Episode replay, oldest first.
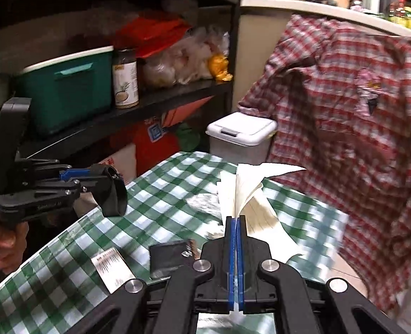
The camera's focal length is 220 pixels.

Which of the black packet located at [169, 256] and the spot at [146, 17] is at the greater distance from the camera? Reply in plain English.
The spot at [146, 17] is deeper.
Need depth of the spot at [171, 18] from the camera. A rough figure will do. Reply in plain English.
57 centimeters from the camera.
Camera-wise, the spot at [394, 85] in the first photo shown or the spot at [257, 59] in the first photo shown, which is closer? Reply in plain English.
It's the spot at [394, 85] in the first photo shown.
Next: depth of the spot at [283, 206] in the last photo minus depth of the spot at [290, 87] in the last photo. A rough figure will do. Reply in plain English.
About -25 centimeters.
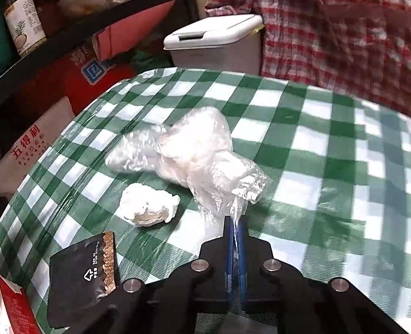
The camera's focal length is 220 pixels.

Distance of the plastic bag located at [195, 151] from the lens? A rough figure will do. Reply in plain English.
About 15 centimeters.
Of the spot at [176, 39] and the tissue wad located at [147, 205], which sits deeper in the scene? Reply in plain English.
The spot at [176, 39] is deeper.
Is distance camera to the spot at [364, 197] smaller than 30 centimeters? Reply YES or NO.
YES
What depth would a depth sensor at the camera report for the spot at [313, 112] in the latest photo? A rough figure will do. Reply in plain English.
Approximately 21 centimeters.
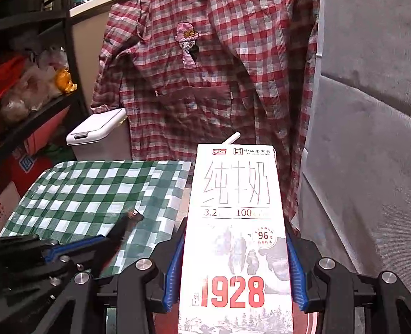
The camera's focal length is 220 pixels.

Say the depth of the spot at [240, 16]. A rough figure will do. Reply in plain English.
Around 39 centimeters.
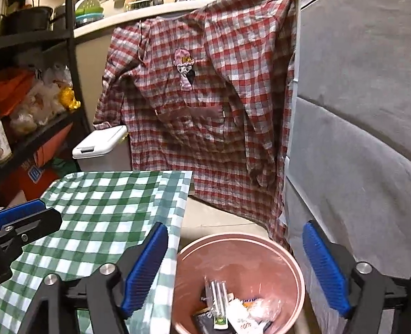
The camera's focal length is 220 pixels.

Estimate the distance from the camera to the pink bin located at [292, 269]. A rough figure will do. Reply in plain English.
Its depth is about 35 centimeters.
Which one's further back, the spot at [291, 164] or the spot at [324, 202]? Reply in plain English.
The spot at [291, 164], I'd say.
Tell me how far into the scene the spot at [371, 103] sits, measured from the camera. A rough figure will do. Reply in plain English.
Looks like 18 centimeters.
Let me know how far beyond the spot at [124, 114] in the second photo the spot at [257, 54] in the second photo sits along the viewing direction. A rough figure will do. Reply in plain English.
The gap is 24 centimeters.
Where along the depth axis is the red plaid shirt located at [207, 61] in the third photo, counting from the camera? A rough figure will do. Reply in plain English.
58 centimeters, roughly.
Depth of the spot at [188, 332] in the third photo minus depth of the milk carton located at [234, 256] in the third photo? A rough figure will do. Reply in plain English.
Just about -2 centimeters.
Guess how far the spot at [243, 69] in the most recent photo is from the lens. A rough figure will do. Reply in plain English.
I'd say 51 centimeters.
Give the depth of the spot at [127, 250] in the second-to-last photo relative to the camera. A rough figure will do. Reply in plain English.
I'd say 32 centimeters.
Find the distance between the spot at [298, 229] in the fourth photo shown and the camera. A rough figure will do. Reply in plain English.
43 centimeters from the camera.
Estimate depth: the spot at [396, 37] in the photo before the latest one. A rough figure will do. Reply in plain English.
The spot at [396, 37] in the photo before the latest one sits about 11 centimeters away.
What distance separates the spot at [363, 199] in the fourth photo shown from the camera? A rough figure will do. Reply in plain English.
It's 20 centimeters away.
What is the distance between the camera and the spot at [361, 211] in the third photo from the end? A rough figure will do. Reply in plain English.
Looks like 13 centimeters.
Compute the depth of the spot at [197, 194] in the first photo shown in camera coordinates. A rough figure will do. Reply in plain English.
The spot at [197, 194] in the first photo shown sits about 47 centimeters away.
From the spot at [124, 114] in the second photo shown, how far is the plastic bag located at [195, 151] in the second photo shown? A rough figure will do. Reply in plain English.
18 centimeters
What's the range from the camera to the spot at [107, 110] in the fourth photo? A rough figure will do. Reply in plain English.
88 centimeters.
